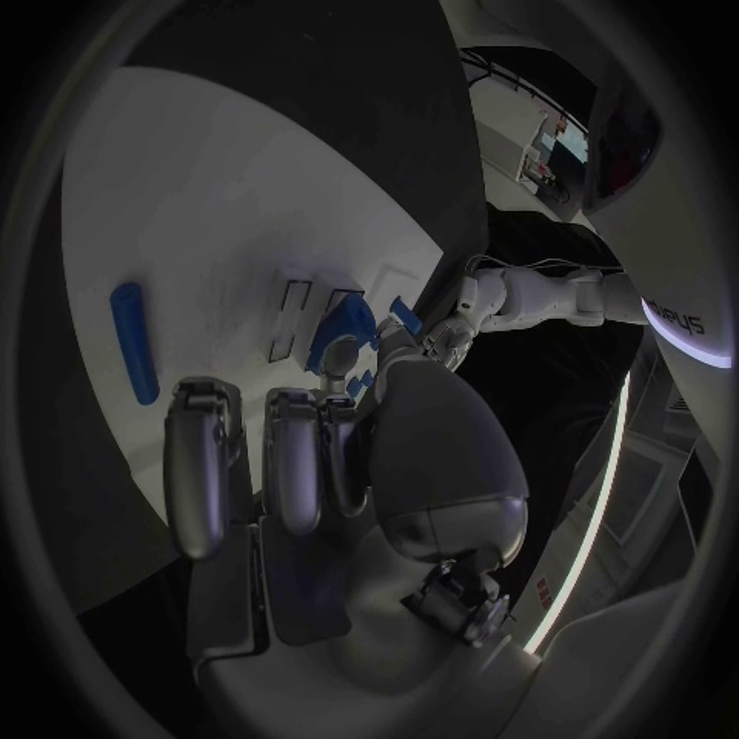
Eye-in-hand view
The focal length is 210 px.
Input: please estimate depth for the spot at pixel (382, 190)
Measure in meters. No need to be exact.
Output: 0.14 meters
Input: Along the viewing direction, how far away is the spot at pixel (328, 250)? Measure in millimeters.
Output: 138 millimeters
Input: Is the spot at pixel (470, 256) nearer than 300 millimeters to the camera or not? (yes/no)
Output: no
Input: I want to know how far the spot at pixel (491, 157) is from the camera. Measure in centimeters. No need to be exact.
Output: 105 centimeters
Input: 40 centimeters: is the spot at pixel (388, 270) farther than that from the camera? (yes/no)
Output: no
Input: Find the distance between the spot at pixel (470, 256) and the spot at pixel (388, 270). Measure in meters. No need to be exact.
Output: 0.39 meters
